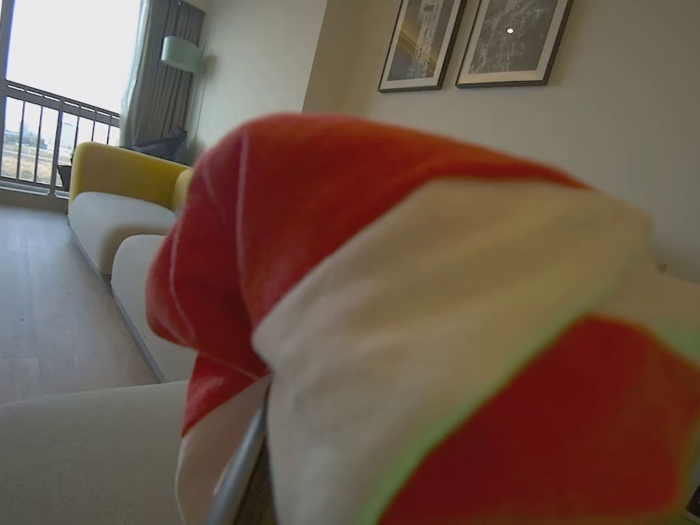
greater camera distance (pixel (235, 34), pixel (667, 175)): pixel (235, 34)
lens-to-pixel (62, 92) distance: 2.6 metres
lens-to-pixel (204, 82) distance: 2.8 metres
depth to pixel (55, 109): 2.6 metres
